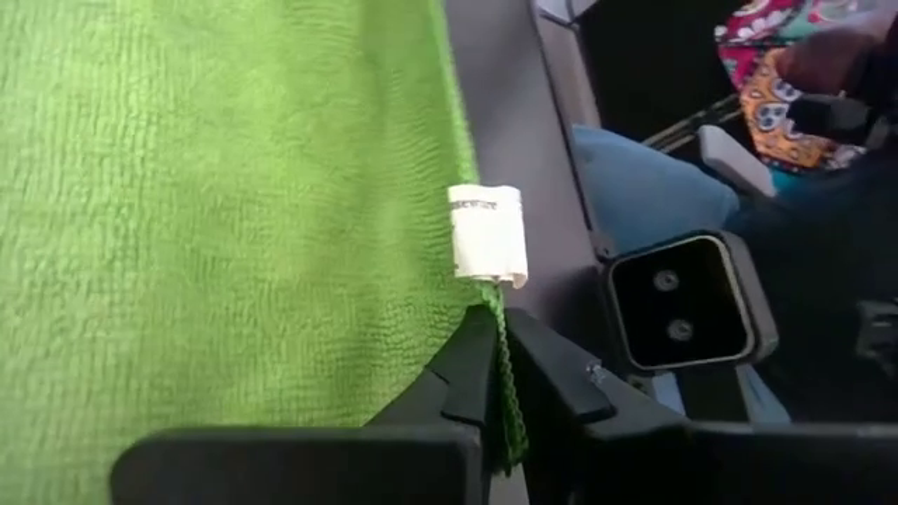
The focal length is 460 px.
Is the part of the towel at (211, 211) lost if only the left half of the frame is kept?
No.
If an object sitting exactly at the photo's centre swapped places with the towel at (211, 211), which way would the towel at (211, 211) move, right or left?
Right.
